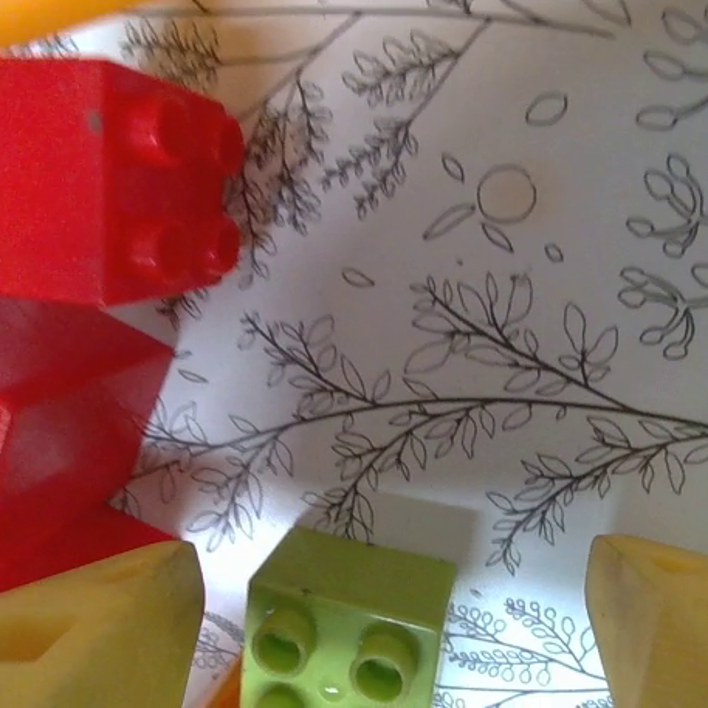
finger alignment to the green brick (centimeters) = 0.7 to the left, then 1.0 down
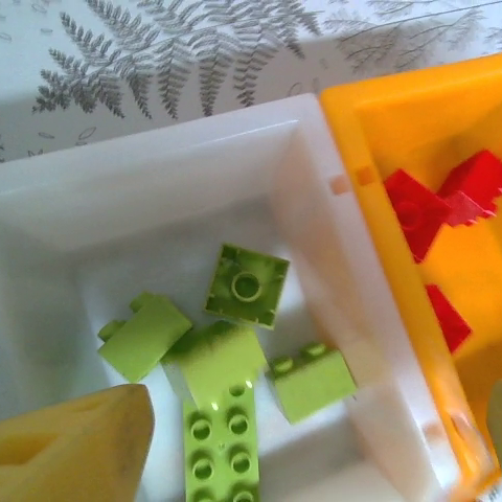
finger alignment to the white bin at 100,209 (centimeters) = 7.8 to the left, then 2.2 up
